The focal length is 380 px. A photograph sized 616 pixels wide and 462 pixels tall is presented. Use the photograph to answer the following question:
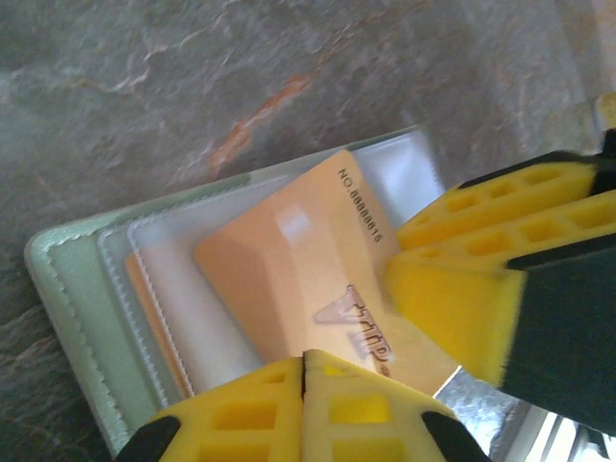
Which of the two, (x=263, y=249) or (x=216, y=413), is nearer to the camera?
(x=216, y=413)

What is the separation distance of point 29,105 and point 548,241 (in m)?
0.122

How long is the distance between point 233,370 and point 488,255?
70 millimetres

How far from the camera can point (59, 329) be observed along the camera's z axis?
0.078m

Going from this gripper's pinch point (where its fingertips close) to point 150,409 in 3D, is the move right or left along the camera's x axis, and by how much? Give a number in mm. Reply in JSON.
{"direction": "left", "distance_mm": 36}

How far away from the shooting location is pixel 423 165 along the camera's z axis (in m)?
0.163

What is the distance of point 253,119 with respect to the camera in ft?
0.390

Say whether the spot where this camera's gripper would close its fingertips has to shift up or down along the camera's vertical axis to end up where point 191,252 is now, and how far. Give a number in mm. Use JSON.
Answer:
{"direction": "up", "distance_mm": 29}

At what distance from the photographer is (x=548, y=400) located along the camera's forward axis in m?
0.093

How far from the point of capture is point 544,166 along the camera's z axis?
0.401ft

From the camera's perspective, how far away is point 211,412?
6.5 centimetres

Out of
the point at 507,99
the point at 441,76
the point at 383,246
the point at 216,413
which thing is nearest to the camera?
the point at 216,413

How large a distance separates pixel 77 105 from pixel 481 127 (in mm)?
210

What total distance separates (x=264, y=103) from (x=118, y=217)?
60 mm

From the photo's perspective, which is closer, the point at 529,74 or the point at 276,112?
the point at 276,112

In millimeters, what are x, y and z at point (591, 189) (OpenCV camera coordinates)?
(82, -12, 106)

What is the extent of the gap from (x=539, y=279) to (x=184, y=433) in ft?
0.248

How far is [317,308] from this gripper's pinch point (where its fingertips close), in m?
0.018

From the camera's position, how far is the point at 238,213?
105 millimetres

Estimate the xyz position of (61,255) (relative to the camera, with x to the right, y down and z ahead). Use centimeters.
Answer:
(-5.1, 0.5, 7.9)

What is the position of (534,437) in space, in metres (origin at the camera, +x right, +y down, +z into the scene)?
(0.133, 0.118, 0.216)

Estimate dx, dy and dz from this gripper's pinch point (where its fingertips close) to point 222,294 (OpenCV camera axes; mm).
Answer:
(-22, -19, 4)

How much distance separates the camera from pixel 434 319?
0.102 metres

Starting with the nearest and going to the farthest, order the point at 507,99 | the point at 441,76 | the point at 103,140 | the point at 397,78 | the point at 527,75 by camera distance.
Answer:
the point at 103,140 < the point at 397,78 < the point at 441,76 < the point at 507,99 < the point at 527,75

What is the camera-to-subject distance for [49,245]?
78 mm

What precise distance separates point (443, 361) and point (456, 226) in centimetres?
4.4

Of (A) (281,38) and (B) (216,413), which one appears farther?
(A) (281,38)
